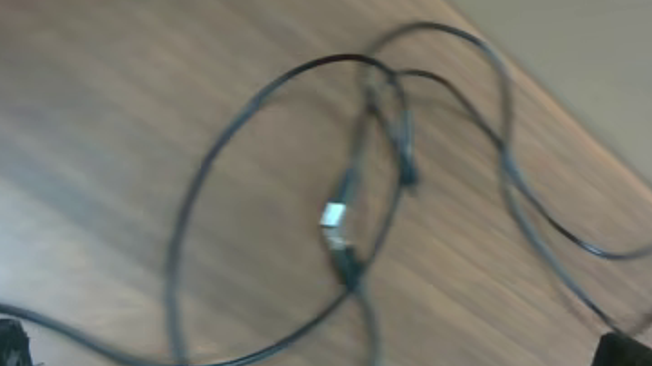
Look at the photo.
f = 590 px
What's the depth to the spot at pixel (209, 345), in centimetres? 27.5 centimetres
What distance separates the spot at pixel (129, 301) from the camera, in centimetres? 26.3 centimetres
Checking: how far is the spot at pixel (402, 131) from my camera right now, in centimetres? 36.5 centimetres
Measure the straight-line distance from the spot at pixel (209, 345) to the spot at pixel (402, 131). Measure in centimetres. 17.3 centimetres
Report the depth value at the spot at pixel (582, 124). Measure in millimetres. 449 millimetres
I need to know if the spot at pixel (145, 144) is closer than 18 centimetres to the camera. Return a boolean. false
